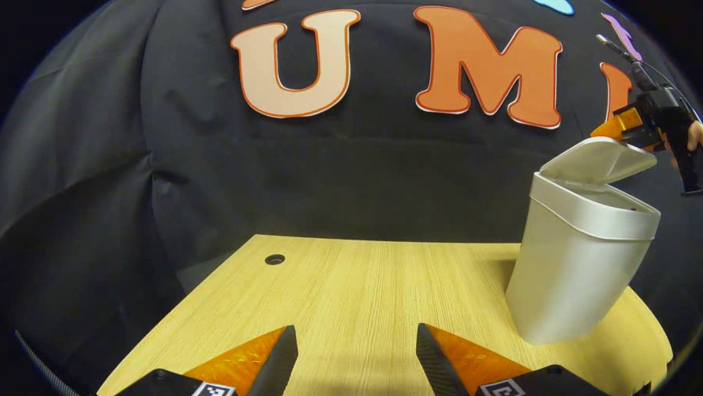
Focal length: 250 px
1. What's the camera depth reading for the table at (356, 288)?
A: 0.079 m B: 0.472 m C: 0.143 m D: 0.260 m
B
2. Tell me how far into the scene the point at (401, 394) sits, measured from the camera.
A: 0.230 m B: 0.493 m C: 1.057 m D: 2.269 m
A
3. In this picture, how far from the camera is the point at (456, 308)?
A: 1.193 m B: 2.062 m C: 0.399 m D: 0.690 m
C
